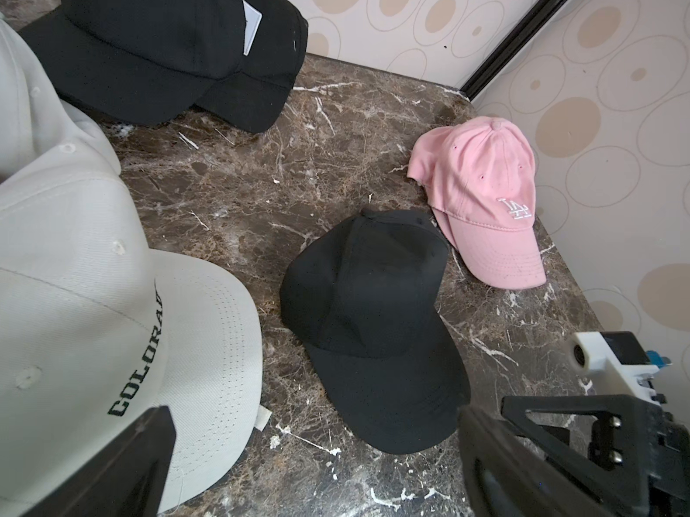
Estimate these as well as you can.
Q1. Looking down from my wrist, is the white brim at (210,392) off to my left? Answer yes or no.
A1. Yes

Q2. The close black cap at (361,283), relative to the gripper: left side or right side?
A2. Right

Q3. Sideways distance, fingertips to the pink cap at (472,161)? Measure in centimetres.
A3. Right by 22.6 cm

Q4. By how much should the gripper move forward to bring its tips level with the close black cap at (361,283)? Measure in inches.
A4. 5.8 in

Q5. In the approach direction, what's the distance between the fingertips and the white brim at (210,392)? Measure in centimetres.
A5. 9.4 cm

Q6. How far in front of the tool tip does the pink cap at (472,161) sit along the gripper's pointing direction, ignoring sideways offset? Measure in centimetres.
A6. 36.4 cm

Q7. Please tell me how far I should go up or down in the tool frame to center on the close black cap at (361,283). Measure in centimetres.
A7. Down by 4.3 cm

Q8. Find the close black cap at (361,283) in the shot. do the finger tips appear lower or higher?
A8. Lower

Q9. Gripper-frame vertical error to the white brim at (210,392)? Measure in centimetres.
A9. Down by 10.2 cm

